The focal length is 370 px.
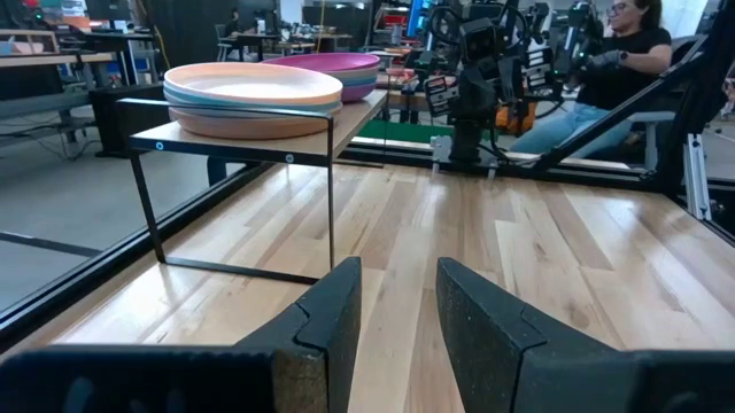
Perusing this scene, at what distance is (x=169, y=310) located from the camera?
13.78 inches

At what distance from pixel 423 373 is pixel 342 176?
0.461 metres

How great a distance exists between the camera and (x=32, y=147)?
343.0 cm

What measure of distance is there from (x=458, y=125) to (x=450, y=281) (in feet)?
2.170

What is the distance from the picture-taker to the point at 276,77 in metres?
0.472

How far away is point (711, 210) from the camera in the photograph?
604mm

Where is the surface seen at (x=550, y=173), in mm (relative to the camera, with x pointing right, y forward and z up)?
(349, 715, 69)

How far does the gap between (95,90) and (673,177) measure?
3890mm

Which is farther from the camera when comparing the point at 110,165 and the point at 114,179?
the point at 110,165

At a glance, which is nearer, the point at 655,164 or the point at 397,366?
the point at 397,366

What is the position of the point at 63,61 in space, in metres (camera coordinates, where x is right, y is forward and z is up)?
(-2.361, 2.837, 1.145)

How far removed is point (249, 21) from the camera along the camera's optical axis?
15.442 ft

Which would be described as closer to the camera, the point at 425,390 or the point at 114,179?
the point at 425,390

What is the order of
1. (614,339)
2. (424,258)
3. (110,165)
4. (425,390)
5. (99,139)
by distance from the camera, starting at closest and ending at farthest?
(425,390)
(614,339)
(424,258)
(110,165)
(99,139)

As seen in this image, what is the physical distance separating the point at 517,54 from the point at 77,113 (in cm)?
449.4

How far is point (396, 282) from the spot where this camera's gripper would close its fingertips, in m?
0.302

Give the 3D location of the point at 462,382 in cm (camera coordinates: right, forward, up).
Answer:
(2.1, 8.5, -4.0)

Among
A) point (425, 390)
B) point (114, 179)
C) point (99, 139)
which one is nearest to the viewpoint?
point (425, 390)

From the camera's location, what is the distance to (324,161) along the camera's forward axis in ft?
1.077

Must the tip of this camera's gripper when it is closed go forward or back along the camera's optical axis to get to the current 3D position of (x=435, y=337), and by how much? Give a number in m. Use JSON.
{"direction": "forward", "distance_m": 0.221}

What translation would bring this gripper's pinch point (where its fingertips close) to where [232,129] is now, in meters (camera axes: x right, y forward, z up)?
(-0.136, 0.230, 0.093)

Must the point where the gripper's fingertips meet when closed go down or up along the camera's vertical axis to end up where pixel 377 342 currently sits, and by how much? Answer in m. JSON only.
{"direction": "down", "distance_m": 0.097}

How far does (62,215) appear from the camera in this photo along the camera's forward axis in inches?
90.32

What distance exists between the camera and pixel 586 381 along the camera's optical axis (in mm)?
46

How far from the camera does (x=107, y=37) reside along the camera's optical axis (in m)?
3.265

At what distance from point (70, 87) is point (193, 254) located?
3.948 meters

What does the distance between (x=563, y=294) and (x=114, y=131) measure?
3.794 metres
